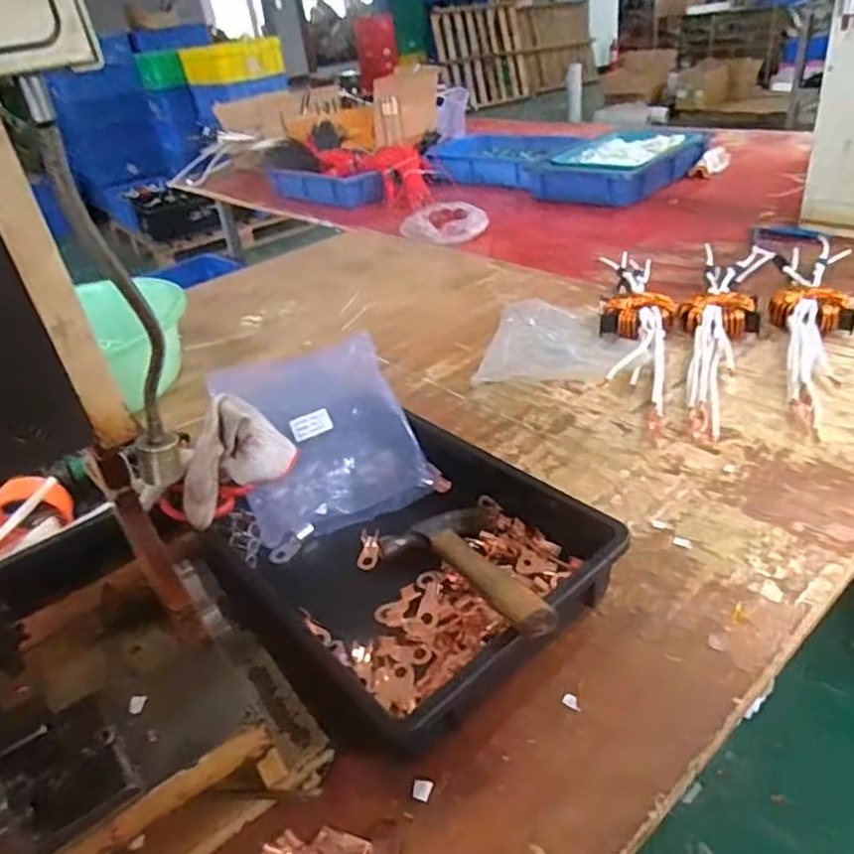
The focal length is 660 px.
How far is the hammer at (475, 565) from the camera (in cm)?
51.7
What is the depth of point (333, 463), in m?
0.642
